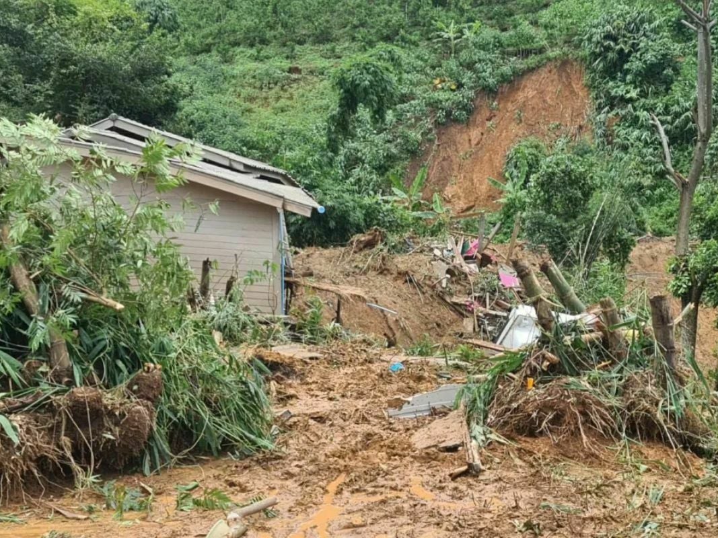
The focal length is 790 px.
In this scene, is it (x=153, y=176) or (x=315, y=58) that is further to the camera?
(x=315, y=58)

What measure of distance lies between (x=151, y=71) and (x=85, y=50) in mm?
1903

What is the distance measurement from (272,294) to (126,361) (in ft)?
23.8

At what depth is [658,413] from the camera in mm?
6385

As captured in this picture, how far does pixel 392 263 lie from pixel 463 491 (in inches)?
450

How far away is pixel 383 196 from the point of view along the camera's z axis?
2508 cm

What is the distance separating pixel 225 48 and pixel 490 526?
35530mm

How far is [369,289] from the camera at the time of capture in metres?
15.6

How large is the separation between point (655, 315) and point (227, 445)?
3.66 meters

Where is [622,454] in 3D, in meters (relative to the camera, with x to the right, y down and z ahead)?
(2.06, 1.45, 6.19)

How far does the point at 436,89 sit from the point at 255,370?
25165 millimetres

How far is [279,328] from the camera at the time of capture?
11.8 m

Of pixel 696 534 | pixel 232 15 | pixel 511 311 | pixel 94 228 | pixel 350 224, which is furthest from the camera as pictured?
pixel 232 15

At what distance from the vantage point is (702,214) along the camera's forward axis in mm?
15899

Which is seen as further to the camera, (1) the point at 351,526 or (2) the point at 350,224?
(2) the point at 350,224

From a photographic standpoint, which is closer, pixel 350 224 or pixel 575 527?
pixel 575 527

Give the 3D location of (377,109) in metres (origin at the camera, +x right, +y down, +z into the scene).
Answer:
(0.58, -5.10, 25.42)

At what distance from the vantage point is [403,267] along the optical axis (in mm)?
16701

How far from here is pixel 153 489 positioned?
552 centimetres

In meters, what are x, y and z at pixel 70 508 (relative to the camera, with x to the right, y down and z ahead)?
(-1.87, 1.56, 5.15)

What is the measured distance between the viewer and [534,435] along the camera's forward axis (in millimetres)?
6536

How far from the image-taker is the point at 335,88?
2463cm

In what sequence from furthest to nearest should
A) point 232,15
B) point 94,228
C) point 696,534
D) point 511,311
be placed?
point 232,15 > point 511,311 > point 94,228 > point 696,534
